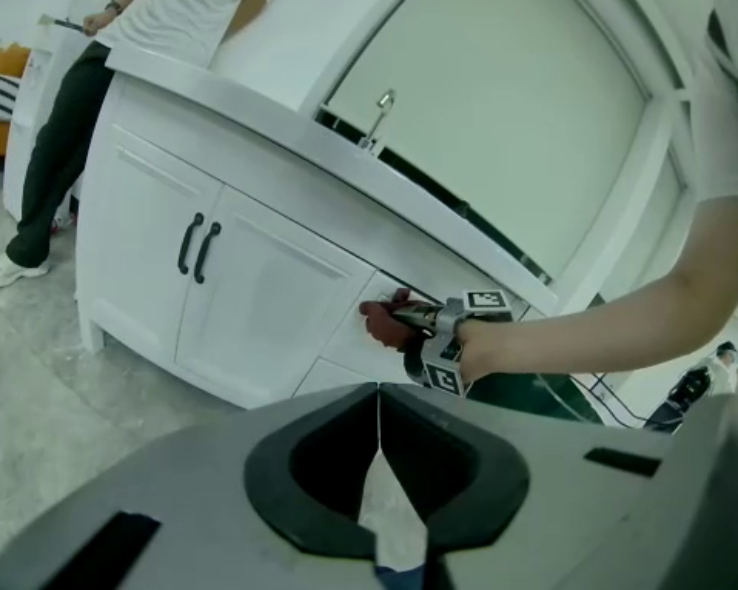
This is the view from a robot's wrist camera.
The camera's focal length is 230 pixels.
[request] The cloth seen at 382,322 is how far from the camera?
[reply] About 38.9 cm from the camera.
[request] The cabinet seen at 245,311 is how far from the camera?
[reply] About 41.4 cm from the camera.
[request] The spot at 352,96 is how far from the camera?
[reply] About 73.2 cm from the camera.
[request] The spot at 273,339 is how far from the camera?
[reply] About 44.6 cm from the camera.
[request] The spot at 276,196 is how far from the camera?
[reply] About 32.7 cm from the camera.
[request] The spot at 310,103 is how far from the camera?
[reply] About 66.0 cm from the camera.
